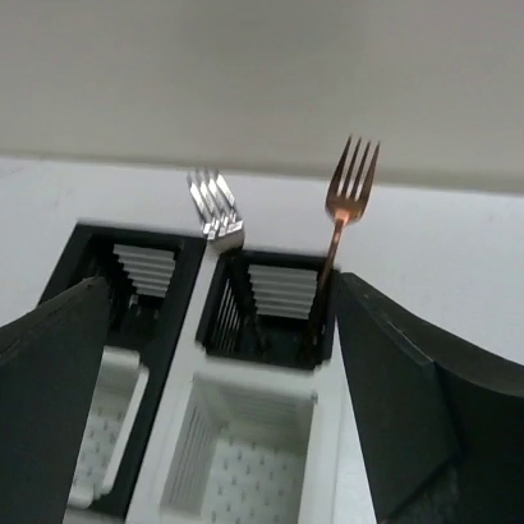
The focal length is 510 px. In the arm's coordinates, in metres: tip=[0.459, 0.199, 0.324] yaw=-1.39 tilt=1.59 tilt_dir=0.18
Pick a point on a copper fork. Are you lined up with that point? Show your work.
Copper fork: pixel (345, 203)
Spot straight below the gripper: (278, 501)
Gap right in the image ~ 0.061 m
Gap up in the image ~ 0.140 m
Image right, in the arm's axes = (cos(yaw), sin(yaw)) = (cos(-1.39), sin(-1.39)) = (0.180, -0.984)
Image up, in the arm's axes = (-sin(yaw), cos(yaw)) = (0.984, 0.180)
Move = gap right * image right + gap up * image up = 0.061 * (0.180, -0.984) + 0.140 * (0.984, 0.180) = (0.149, -0.035) m
Target = tip + move = (0.459, 0.199) + (0.149, -0.035) = (0.608, 0.164) m
Distance to move = sqrt(0.149**2 + (-0.035)**2) = 0.153 m
Lined up (within 0.02 m)? 0.153 >= 0.02, so no
